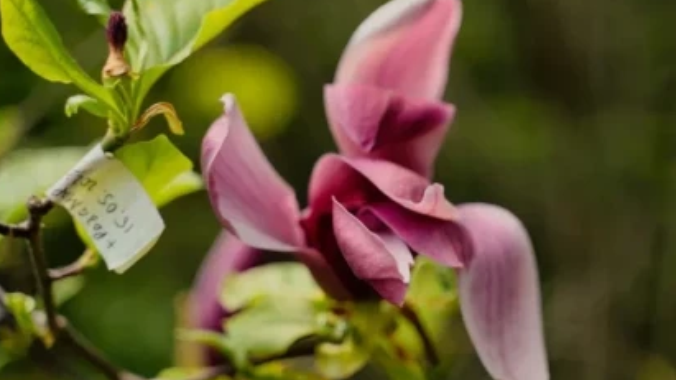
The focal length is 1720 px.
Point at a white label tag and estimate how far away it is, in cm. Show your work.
Location: (109, 208)
Edge pixels: (78, 163), (143, 255)
Span in the image = sqrt((143 - 78)**2 + (255 - 163)**2) = 113 px
True span ~ 3.7 cm
Distance = focal length * true span / span in the image = 1720 * 3.7 / 113 = 56.3 cm
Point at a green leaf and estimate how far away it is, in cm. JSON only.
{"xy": [189, 13], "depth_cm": 60.9}
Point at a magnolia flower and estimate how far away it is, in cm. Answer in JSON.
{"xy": [388, 193], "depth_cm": 59.0}
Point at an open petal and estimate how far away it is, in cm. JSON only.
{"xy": [504, 301], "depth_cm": 60.9}
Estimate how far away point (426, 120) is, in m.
0.624
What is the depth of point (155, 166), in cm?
59.8
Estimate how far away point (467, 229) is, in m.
0.609
